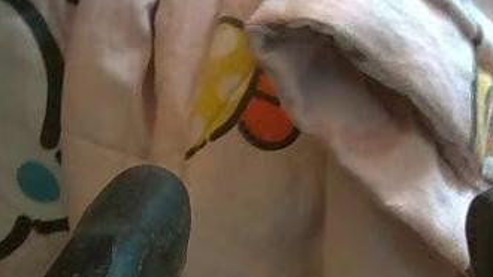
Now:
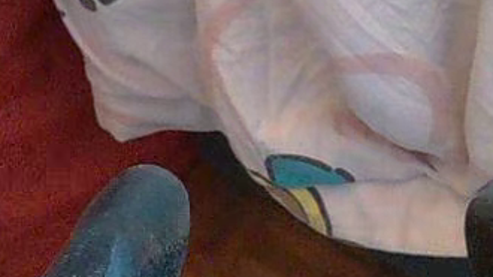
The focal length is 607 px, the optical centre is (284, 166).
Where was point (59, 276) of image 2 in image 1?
on the gripper
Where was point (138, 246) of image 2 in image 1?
on the gripper
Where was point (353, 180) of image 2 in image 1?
out of view
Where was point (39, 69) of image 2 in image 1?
out of view
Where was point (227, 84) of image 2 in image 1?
out of view
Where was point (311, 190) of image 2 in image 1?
out of view
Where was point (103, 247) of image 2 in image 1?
on the gripper
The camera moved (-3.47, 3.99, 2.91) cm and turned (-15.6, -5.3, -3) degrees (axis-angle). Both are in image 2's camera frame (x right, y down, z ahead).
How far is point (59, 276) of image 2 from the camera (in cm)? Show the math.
Same point in image 1: it moves with the camera, so can't triangulate
Depth: about 6.9 cm
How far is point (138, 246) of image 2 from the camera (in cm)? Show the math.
Same point in image 1: it moves with the camera, so can't triangulate
Depth: about 7.6 cm
